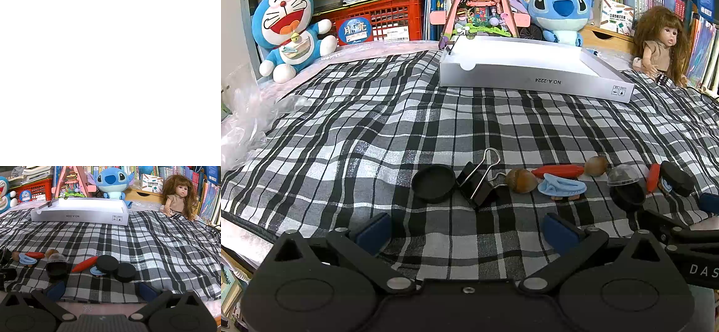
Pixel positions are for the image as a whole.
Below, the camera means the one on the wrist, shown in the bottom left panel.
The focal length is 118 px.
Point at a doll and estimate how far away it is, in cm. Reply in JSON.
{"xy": [179, 197], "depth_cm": 43.3}
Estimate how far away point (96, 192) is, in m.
0.543
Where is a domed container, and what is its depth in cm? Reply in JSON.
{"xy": [56, 267], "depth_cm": 16.0}
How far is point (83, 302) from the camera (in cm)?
13.2
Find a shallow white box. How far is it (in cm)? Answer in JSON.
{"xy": [80, 215], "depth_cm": 30.1}
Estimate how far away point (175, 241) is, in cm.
25.7
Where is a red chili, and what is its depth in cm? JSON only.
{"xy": [85, 263], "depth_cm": 17.1}
